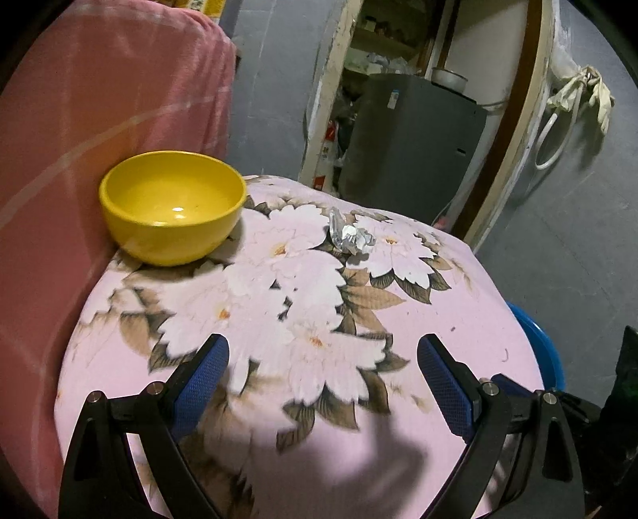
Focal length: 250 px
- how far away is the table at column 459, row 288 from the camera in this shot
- 24 centimetres
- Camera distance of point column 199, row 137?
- 32 centimetres
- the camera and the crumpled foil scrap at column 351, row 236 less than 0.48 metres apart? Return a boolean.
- true
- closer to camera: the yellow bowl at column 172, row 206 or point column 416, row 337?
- point column 416, row 337
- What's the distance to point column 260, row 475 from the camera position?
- 9 centimetres
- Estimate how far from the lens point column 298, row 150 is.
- 59 centimetres
